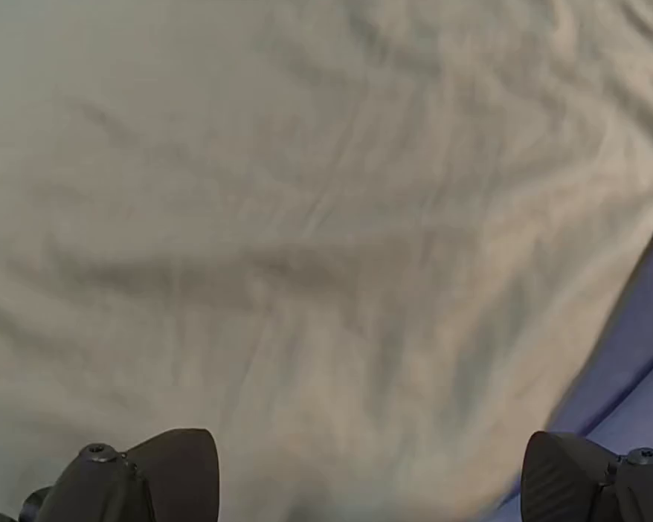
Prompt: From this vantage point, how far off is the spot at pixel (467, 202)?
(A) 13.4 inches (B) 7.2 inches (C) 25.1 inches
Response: (B) 7.2 inches

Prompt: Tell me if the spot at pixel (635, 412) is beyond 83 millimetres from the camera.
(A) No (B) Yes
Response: (B) Yes

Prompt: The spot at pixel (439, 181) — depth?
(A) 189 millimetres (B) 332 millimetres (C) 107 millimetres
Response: (A) 189 millimetres

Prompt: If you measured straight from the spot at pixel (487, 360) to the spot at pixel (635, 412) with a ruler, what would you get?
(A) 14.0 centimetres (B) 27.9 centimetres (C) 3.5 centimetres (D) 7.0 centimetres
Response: (D) 7.0 centimetres

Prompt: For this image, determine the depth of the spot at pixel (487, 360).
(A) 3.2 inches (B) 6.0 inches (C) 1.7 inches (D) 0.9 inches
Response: (B) 6.0 inches

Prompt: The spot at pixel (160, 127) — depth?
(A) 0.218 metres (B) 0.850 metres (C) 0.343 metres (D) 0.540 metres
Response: (A) 0.218 metres

